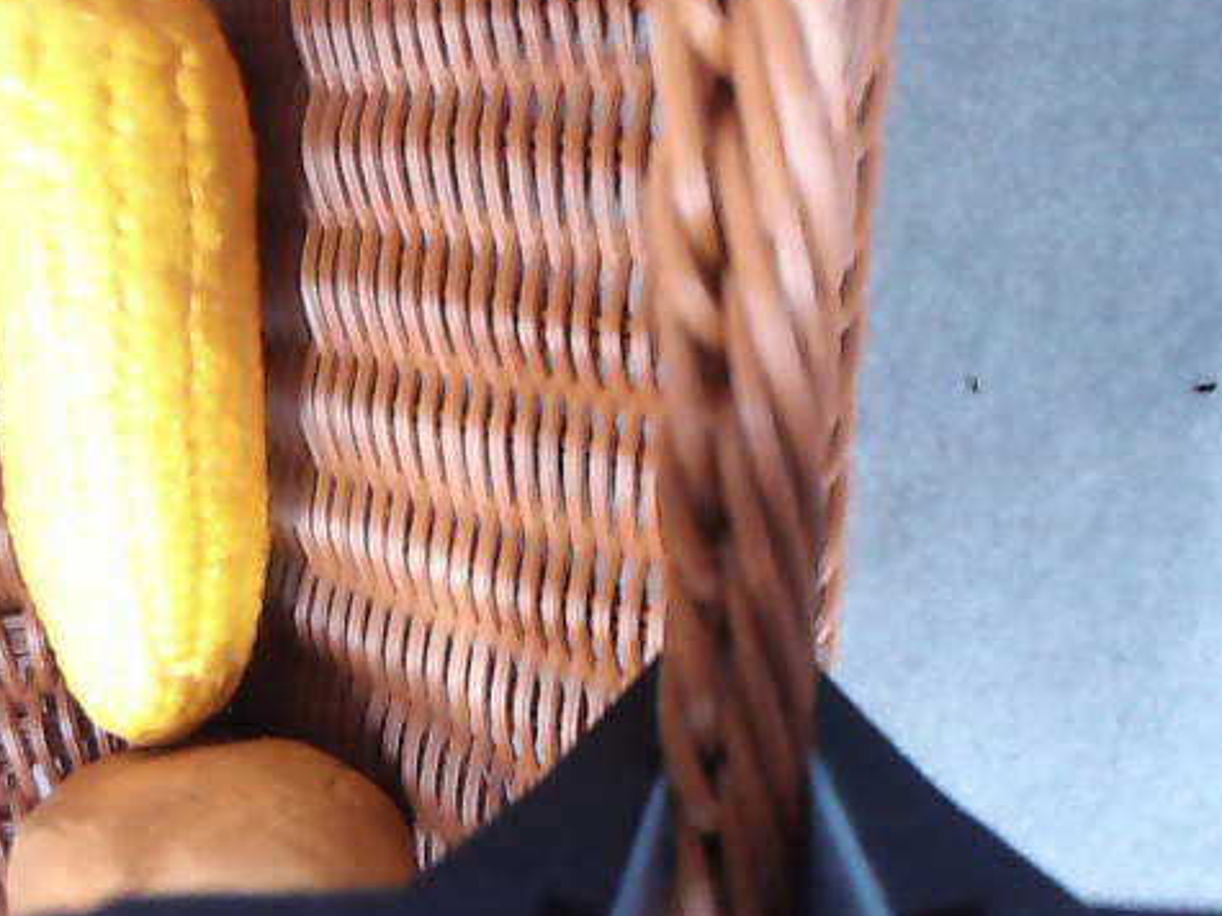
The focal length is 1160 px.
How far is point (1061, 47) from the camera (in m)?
0.279
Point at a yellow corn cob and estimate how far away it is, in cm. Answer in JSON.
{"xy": [124, 325], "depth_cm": 18.6}
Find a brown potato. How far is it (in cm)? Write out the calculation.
Position in the image: (199, 827)
Opposite edges: (14, 841), (396, 805)
Size in pixels = sqrt((396 - 14)^2 + (841 - 805)^2) = 384 px
Actual size ≈ 6.4 cm
Distance from the camera = focal length * actual size / size in pixels = 1160 * 6.4 / 384 = 19.3 cm
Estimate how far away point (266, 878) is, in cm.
18.8
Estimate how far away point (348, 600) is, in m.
0.209
